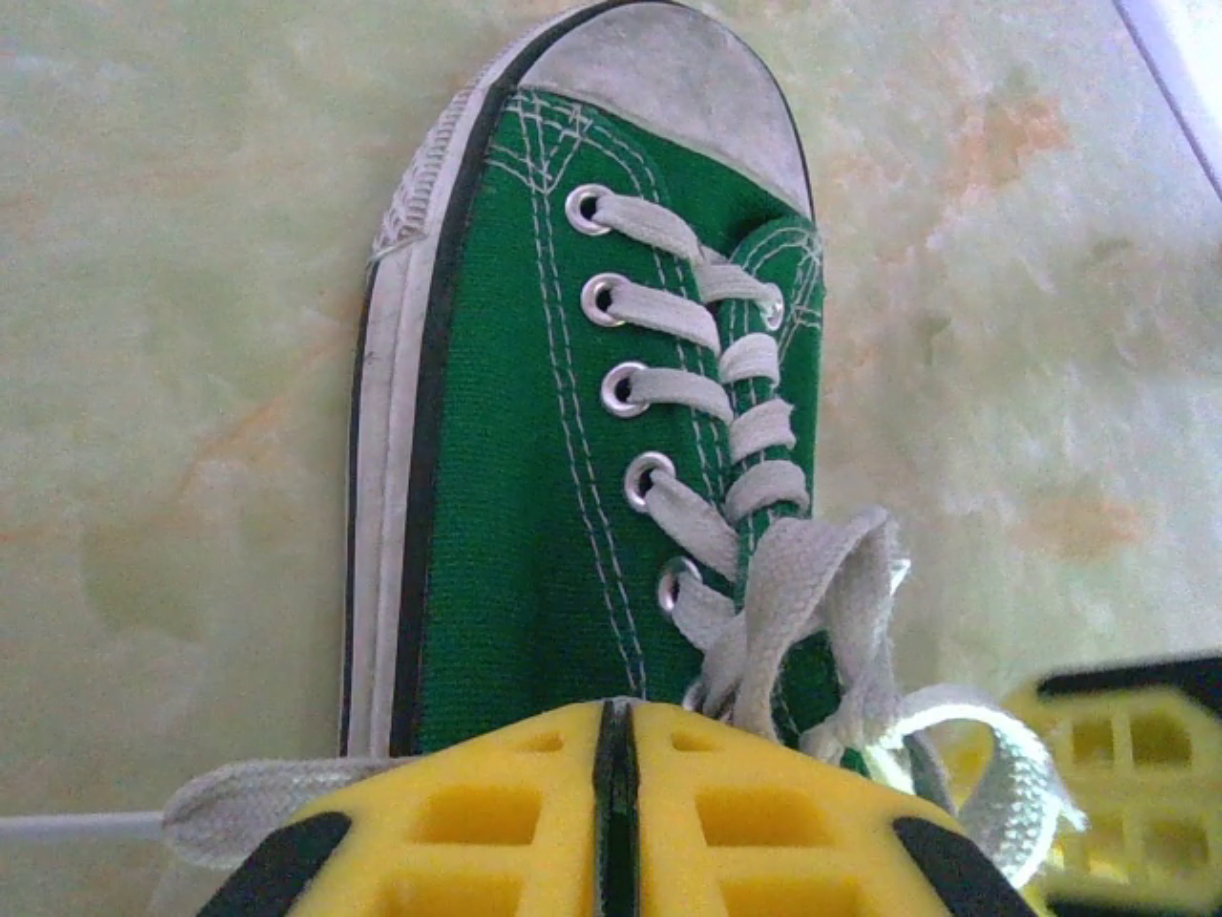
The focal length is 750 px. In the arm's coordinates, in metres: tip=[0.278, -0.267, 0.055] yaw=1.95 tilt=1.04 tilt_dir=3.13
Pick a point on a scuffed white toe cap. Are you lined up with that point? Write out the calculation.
Scuffed white toe cap: at (659, 65)
Spot straight below the gripper: (568, 701)
Offset right in the picture ≈ 0.007 m
Offset up in the picture ≈ 0.118 m
Picture right, in the arm's axes = (cos(yaw), sin(yaw)) = (cos(1.95), sin(1.95)) = (-0.370, 0.929)
Picture up, in the arm's axes = (-sin(yaw), cos(yaw)) = (-0.929, -0.370)
Move = offset right * picture right + offset up * picture up = 0.007 * (-0.370, 0.929) + 0.118 * (-0.929, -0.370) = (-0.112, -0.037) m
Target = tip + move = (0.278, -0.267) + (-0.112, -0.037) = (0.166, -0.304) m
Length of the move = sqrt((-0.112)^2 + (-0.037)^2) = 0.118 m
Lined up (within 0.02 m)? 0.118 >= 0.02, so no
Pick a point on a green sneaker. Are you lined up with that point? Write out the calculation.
Green sneaker: at (600, 228)
Spot straight below the gripper: (568, 701)
Offset right in the picture ≈ -0.003 m
Offset up in the picture ≈ 0.077 m
Picture right, in the arm's axes = (cos(yaw), sin(yaw)) = (cos(1.95), sin(1.95)) = (-0.370, 0.929)
Picture up, in the arm's axes = (-sin(yaw), cos(yaw)) = (-0.929, -0.370)
Move = offset right * picture right + offset up * picture up = -0.003 * (-0.370, 0.929) + 0.077 * (-0.929, -0.370) = (-0.070, -0.031) m
Target = tip + move = (0.278, -0.267) + (-0.070, -0.031) = (0.208, -0.298) m
Length of the move = sqrt((-0.070)^2 + (-0.031)^2) = 0.077 m
Lined up (within 0.02 m)? 0.077 >= 0.02, so no
